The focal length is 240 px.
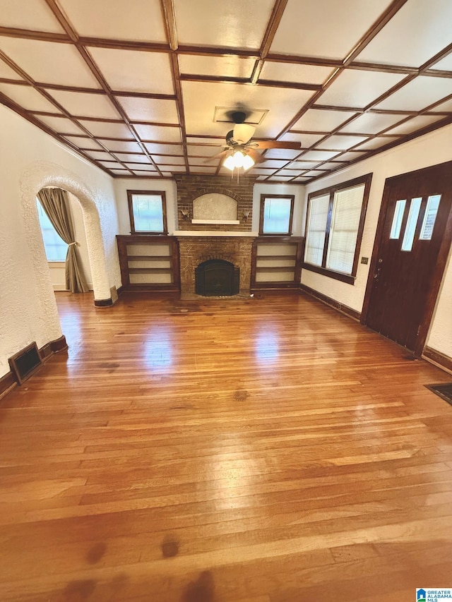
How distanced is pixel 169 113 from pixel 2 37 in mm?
1341

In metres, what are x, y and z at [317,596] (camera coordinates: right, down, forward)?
(0.40, 1.28, 1.03)

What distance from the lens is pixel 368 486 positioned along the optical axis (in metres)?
1.49

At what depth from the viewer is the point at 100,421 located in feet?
6.44

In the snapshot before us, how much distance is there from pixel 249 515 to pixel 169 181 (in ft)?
19.7

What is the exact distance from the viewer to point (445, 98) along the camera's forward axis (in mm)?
2217

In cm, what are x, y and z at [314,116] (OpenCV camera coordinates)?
(97, -202, 260)

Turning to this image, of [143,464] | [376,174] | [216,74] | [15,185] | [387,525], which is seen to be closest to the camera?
[387,525]

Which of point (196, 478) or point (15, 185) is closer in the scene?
point (196, 478)

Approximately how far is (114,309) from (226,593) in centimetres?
450

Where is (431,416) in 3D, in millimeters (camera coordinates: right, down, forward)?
(1778, 1004, 2061)

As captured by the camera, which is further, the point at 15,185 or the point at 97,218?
the point at 97,218

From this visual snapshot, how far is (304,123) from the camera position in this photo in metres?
2.76

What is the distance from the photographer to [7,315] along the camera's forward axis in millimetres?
2338

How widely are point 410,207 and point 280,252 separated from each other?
11.4ft

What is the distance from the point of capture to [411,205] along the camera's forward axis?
3104 millimetres

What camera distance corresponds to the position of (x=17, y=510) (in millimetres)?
1330

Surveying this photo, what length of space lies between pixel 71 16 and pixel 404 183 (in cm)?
376

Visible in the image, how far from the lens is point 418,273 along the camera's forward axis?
119 inches

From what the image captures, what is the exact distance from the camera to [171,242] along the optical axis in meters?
5.89

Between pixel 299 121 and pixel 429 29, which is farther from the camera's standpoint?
pixel 299 121

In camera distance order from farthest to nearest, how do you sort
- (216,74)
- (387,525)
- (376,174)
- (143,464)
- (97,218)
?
1. (97,218)
2. (376,174)
3. (216,74)
4. (143,464)
5. (387,525)

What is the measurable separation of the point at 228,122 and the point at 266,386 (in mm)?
2970
